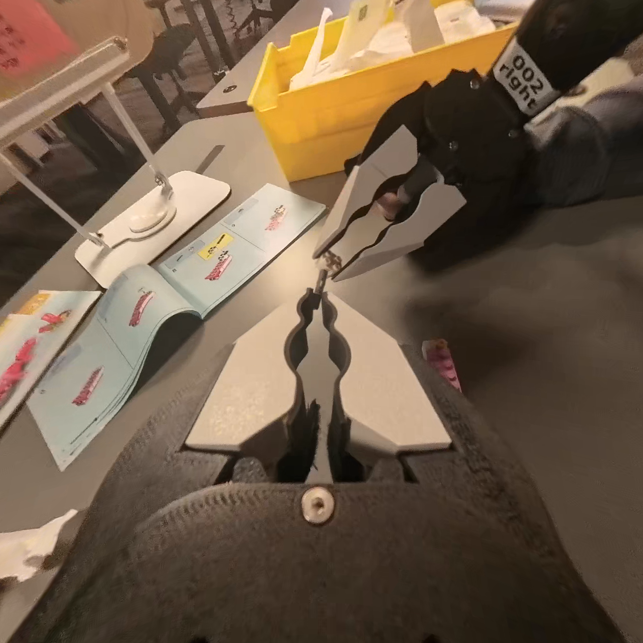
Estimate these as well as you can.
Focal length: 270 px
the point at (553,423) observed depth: 17.0 cm
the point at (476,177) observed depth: 17.9 cm
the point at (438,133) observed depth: 17.4 cm
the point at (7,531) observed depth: 21.6 cm
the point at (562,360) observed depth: 18.7 cm
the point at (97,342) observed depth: 29.7 cm
